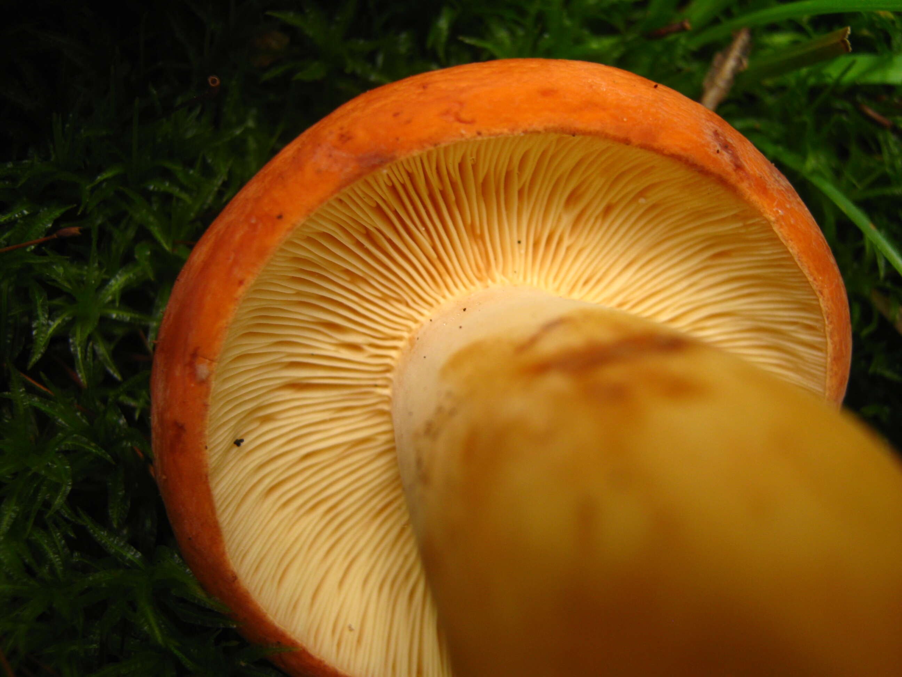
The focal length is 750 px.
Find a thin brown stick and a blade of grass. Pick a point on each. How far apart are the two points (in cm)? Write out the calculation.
Thin brown stick: pixel (725, 69), depth: about 9.3 cm
Blade of grass: pixel (797, 57), depth: about 8.7 cm
Gap in the image plane: about 0.6 cm
Depth gap = 9.3 - 8.7 = 0.6 cm
Distance = sqrt(gap in the image plane^2 + depth gap^2) = sqrt(0.6^2 + 0.6^2) = 0.8 cm
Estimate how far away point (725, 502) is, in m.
0.048
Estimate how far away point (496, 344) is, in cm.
6.3
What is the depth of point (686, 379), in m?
0.054
